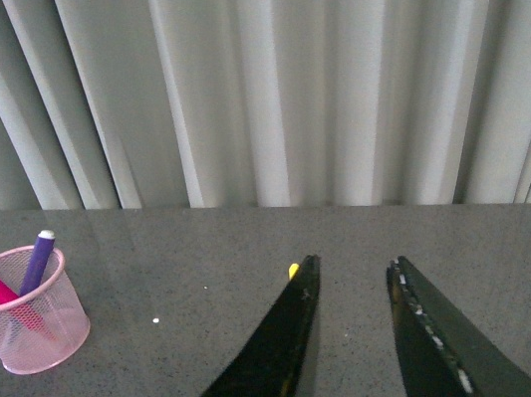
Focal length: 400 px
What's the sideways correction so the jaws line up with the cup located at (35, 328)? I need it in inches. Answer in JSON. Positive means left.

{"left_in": 10.7}

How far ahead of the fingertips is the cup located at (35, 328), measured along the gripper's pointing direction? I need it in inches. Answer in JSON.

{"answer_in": 6.8}

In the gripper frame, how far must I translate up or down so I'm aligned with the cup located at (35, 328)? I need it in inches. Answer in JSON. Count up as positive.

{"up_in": -9.4}

